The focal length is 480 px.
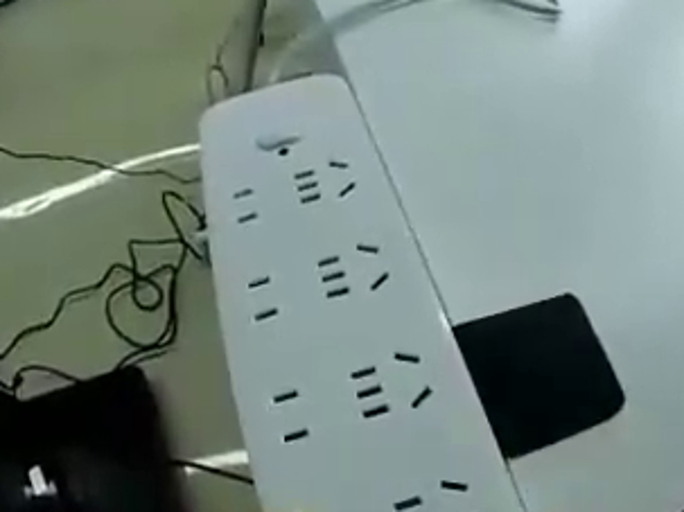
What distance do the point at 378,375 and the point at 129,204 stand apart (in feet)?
3.963

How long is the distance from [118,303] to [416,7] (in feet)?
3.143

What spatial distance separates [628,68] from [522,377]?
254 millimetres

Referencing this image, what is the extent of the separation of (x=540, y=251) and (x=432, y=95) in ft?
0.346

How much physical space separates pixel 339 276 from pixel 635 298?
0.123 m

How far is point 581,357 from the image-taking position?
0.155 metres

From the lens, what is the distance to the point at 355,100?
0.773 feet

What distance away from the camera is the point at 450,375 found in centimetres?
14.0

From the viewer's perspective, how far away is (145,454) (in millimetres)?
790

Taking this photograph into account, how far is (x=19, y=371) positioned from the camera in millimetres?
930

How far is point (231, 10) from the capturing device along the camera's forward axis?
5.907ft

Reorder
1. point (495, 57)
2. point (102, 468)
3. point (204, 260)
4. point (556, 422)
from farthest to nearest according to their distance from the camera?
point (204, 260), point (102, 468), point (495, 57), point (556, 422)

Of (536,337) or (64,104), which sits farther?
(64,104)

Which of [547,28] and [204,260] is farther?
[204,260]

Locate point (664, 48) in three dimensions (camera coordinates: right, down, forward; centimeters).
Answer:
(25.8, -18.3, 30.0)

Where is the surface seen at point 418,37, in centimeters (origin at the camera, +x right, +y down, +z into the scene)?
(4.4, -13.9, 27.5)

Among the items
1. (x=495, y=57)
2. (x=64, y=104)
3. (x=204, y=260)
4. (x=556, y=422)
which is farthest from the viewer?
(x=64, y=104)

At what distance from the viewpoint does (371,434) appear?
132 millimetres

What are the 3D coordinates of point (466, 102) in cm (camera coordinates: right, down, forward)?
(6.3, -8.2, 23.6)

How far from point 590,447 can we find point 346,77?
0.215m

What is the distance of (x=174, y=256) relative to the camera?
1084 mm

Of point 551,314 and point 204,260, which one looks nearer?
point 551,314

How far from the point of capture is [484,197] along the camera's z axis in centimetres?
19.9
